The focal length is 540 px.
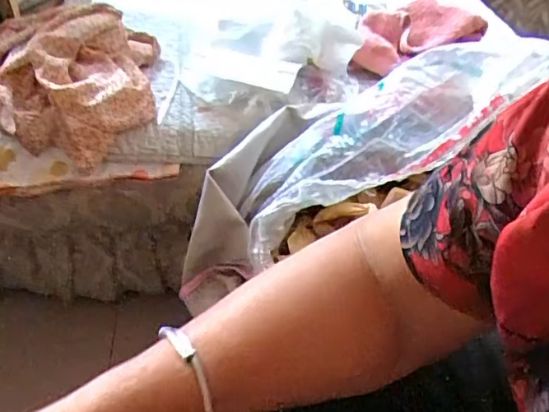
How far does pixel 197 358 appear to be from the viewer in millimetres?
288

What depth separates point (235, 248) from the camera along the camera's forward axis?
0.621 metres

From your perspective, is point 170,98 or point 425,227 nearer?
point 425,227

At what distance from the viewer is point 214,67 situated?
73.2 cm

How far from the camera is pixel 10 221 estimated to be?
73.8 cm

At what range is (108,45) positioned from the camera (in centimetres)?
72.1

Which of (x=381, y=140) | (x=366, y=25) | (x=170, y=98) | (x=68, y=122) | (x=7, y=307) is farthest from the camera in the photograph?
(x=7, y=307)

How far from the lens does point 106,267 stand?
91.9 cm

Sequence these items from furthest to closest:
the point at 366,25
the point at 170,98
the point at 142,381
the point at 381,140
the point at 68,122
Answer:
the point at 366,25
the point at 170,98
the point at 68,122
the point at 381,140
the point at 142,381

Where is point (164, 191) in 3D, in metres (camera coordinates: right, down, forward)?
(-0.144, -0.019, 0.708)

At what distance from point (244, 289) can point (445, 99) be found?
1.051 feet

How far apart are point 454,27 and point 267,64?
0.930ft

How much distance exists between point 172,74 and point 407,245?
54.4 centimetres

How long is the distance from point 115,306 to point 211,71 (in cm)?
49.1

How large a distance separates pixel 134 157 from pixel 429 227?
0.462 metres

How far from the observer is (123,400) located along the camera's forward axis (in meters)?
0.268

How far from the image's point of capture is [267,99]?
684 mm

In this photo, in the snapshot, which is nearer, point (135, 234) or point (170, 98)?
point (170, 98)

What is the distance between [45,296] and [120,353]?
19.0 centimetres

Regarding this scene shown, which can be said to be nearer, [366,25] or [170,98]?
[170,98]

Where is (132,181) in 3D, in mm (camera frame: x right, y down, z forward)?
(-180, -31, 686)

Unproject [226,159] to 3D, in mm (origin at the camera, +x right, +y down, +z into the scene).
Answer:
(-54, -52, 613)

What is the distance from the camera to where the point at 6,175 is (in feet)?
2.173
